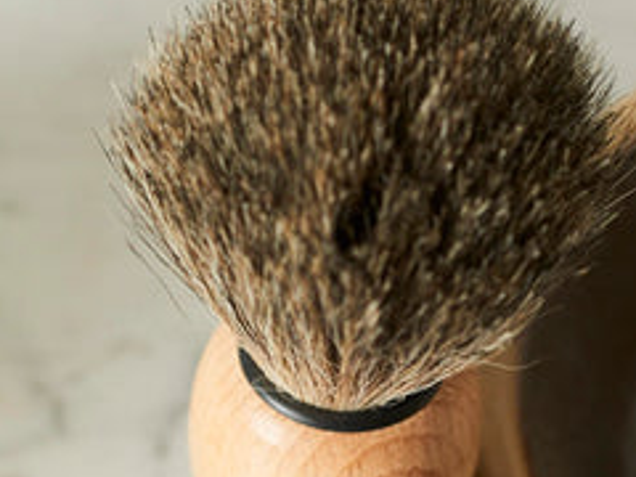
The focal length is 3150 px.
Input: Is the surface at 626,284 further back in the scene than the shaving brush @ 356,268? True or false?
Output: true
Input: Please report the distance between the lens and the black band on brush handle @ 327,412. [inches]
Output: Looks like 14.4 in.
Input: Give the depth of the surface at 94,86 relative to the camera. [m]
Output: Depth: 0.479 m.
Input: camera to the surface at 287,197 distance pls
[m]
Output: Roughly 0.345 m from the viewpoint.
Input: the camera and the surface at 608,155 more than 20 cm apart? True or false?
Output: true
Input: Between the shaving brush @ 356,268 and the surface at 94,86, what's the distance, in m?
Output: They're about 0.147 m apart.
